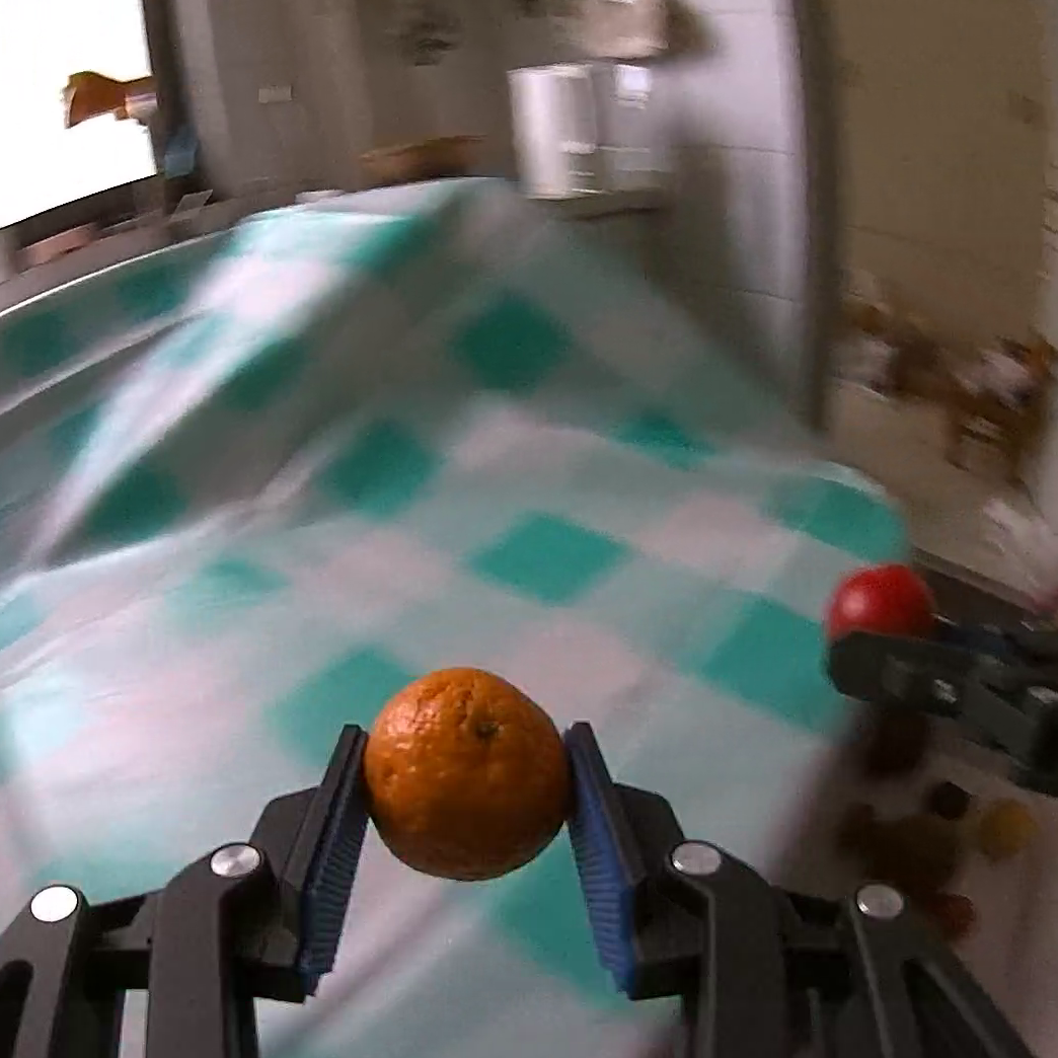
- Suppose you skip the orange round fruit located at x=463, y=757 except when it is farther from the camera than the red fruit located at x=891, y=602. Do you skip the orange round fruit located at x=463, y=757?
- yes
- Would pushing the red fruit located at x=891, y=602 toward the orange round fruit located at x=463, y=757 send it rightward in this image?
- no
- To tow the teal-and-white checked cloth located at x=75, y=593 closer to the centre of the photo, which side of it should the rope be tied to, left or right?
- right
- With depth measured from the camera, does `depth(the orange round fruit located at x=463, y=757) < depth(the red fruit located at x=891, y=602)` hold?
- yes
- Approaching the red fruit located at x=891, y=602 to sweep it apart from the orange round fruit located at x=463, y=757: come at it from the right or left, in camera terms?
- left
